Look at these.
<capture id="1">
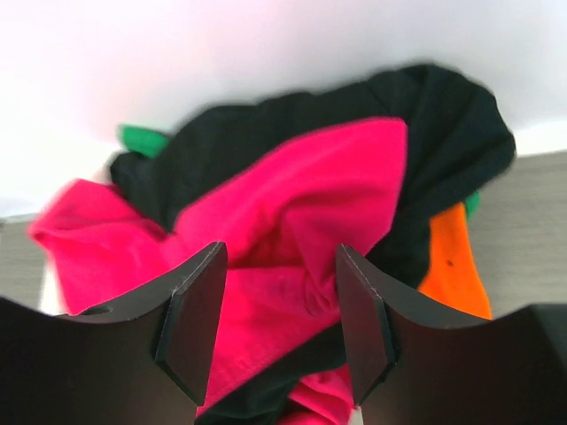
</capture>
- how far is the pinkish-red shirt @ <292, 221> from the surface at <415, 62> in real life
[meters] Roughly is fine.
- 0.13m
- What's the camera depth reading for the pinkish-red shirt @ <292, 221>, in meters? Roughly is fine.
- 0.15m
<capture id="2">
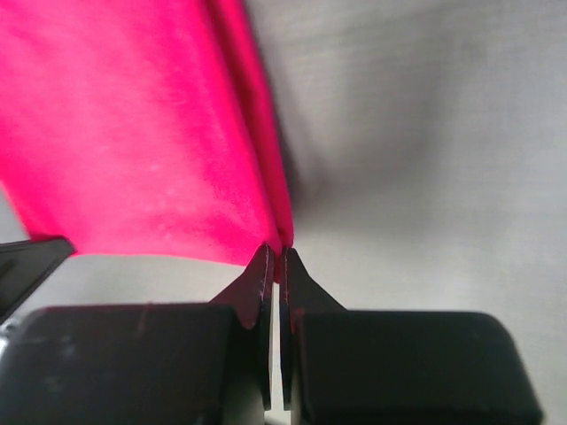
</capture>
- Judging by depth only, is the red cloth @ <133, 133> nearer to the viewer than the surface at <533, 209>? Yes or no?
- no
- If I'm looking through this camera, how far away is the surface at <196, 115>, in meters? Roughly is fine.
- 0.14m
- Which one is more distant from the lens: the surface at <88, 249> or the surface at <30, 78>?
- the surface at <88, 249>
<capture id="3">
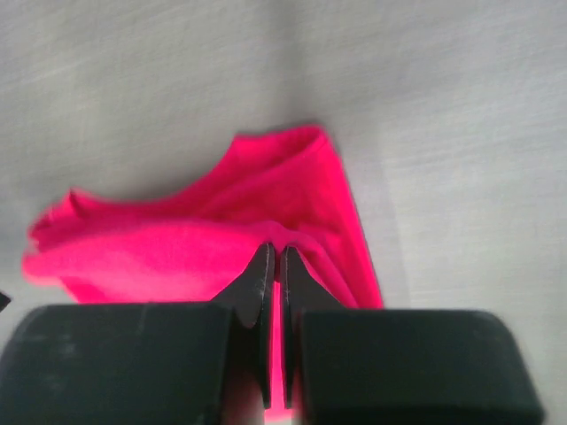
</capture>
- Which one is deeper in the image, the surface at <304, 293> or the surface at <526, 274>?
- the surface at <526, 274>
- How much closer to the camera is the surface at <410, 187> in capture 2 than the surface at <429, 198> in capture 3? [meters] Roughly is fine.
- 0.07m
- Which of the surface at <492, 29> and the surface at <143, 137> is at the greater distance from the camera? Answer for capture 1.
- the surface at <143, 137>
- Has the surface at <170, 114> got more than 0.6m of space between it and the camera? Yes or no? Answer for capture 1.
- no
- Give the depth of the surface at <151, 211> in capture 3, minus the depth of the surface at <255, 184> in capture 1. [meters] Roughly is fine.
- 0.05m
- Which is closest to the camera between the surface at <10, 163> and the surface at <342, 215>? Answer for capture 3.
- the surface at <342, 215>
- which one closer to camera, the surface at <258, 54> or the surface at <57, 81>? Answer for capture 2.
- the surface at <258, 54>
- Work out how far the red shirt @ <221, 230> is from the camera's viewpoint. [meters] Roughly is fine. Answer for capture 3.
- 0.21m
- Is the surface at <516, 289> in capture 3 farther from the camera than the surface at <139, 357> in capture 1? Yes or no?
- yes
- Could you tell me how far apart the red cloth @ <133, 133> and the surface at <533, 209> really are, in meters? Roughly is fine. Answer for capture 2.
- 0.17m
